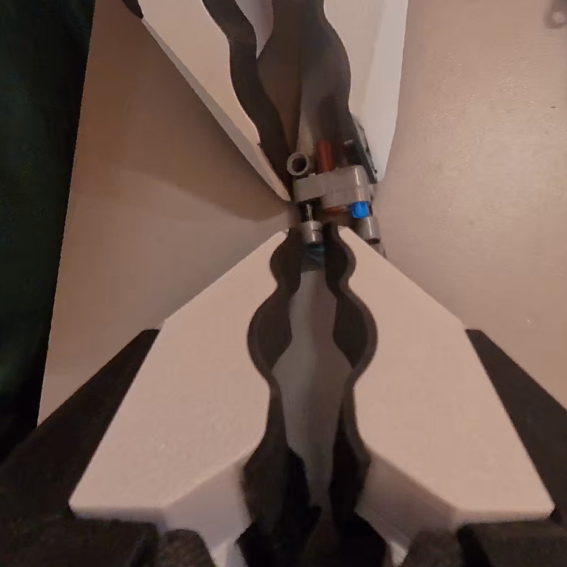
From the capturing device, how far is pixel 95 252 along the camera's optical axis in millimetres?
170

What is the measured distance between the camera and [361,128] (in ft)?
0.441

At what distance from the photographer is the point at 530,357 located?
5.44 inches

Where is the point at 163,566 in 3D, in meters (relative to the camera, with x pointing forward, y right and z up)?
(0.059, -0.014, -0.033)

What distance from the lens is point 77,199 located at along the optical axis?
0.176 m

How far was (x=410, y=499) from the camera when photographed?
0.216 feet

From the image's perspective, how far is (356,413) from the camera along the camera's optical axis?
7.6 centimetres

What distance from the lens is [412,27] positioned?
6.65 inches

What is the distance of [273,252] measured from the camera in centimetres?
11.7

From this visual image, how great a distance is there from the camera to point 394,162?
159 millimetres
